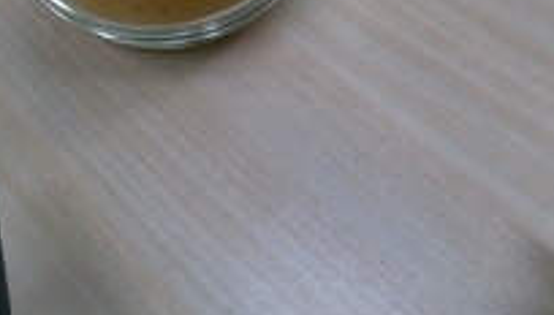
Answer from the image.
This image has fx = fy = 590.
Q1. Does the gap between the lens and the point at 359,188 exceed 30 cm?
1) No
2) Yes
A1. 1

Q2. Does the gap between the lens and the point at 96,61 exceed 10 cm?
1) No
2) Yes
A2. 2

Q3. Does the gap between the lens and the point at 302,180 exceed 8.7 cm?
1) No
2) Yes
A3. 2

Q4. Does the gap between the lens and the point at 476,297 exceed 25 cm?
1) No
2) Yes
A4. 1

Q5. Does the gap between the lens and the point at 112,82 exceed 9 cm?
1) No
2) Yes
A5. 2

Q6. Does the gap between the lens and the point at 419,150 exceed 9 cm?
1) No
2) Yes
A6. 2

